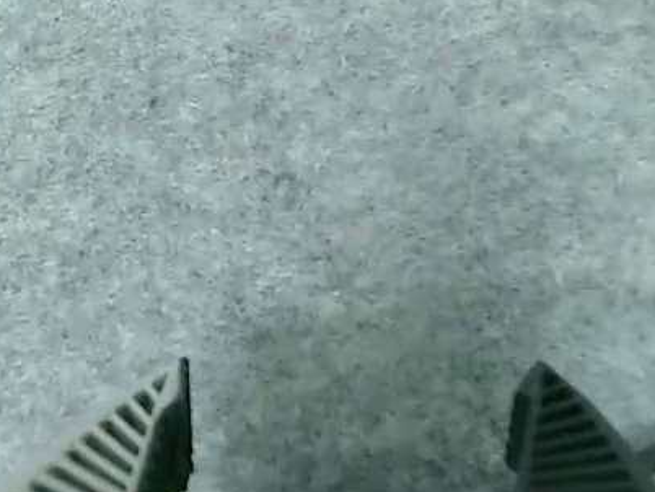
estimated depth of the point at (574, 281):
0.187 meters
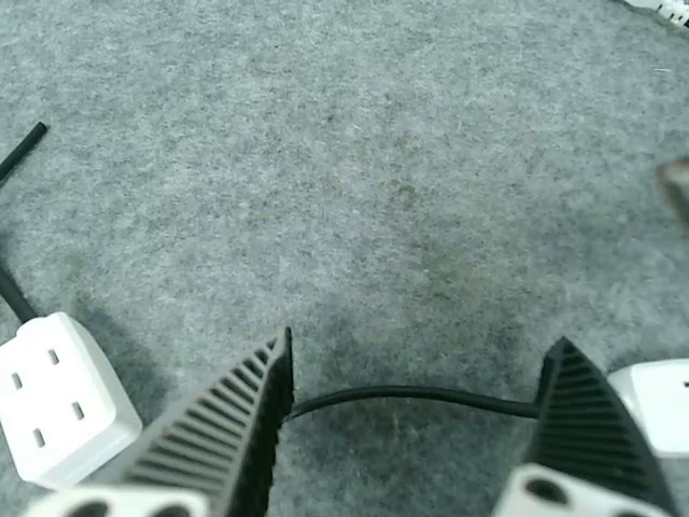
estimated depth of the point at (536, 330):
0.181 meters
